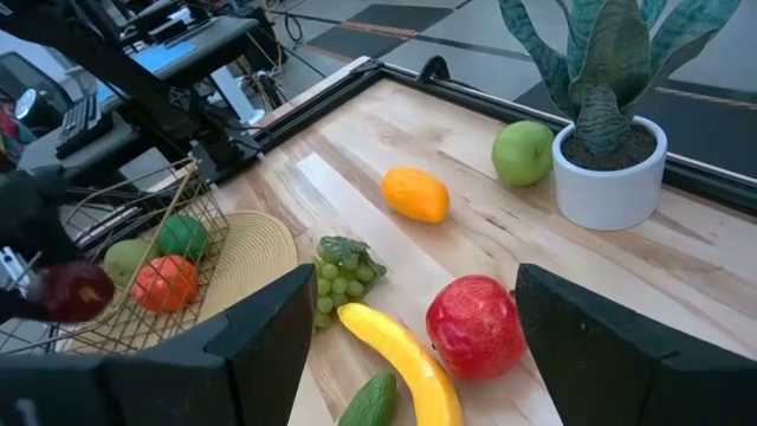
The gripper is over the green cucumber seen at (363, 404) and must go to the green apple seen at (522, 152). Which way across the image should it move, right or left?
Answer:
Right.
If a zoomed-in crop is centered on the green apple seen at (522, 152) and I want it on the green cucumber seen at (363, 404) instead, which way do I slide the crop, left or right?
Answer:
Left.
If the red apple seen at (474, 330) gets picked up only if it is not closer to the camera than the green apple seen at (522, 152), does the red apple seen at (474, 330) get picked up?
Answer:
No.
